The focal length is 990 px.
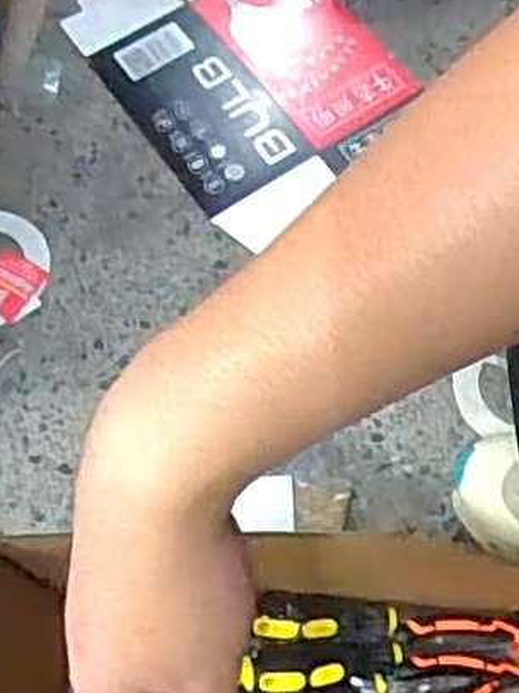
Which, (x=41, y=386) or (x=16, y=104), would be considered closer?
(x=41, y=386)

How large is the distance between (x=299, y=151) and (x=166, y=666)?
653mm

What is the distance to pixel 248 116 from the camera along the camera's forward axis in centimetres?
92.3

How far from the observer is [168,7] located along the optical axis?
984mm

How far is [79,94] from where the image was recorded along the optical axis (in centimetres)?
94.4

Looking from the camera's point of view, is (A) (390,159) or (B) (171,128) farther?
(B) (171,128)

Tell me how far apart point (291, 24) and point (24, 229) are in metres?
0.330

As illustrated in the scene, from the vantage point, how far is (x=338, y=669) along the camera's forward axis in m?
0.655

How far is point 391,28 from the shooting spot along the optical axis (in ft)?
3.132

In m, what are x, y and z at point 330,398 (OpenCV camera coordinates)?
(0.020, 0.014, 0.273)

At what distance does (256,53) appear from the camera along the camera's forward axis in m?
0.953

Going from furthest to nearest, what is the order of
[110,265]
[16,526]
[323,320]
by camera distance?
[110,265] → [16,526] → [323,320]

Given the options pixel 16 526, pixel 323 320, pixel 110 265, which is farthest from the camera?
pixel 110 265

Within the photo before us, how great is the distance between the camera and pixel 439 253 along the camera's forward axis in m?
0.257

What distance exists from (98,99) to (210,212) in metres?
0.168

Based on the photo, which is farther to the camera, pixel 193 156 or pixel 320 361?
pixel 193 156

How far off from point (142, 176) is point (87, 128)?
7.6cm

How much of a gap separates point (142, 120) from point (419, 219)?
713mm

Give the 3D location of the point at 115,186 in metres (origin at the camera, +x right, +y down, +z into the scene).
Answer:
(-0.133, -0.147, 0.909)

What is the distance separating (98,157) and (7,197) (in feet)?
0.295

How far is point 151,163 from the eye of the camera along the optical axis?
0.914 m

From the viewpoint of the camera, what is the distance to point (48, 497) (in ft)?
2.631

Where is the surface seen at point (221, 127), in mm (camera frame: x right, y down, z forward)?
(-36, -206, 921)
